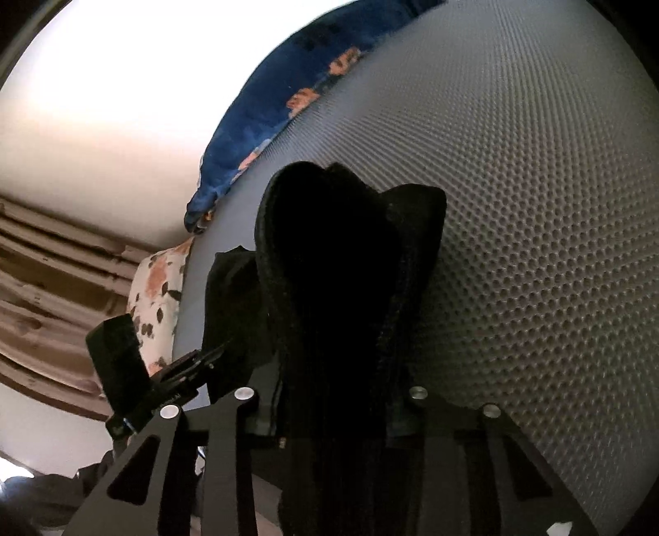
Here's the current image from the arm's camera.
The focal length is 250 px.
> I'd like the distance from the camera to the floral pillow @ <159, 297>. Reply in plain English.
About 766 millimetres from the camera.
> Quick one: depth of the spot at pixel <455, 356>? Reply in plain English.
It's roughly 115 millimetres from the lens.
> Is the spot at pixel <134, 277> less than 400 millimetres from the camera?
no
> Camera distance of the spot at pixel <113, 292>? Reply in plain English.
Somewhere near 912 millimetres.
> From the camera's point of view, which is nearer: the spot at pixel <457, 155> or the spot at pixel <192, 424>? Reply in plain English.
Looks like the spot at pixel <192, 424>.
> If I'm looking through this camera, how far away is the spot at pixel <513, 369>? Reply in plain English.
Around 89 millimetres.
> Report the depth value at the spot at pixel <285, 434>. Reply in plain English.
It's roughly 66 millimetres from the lens.
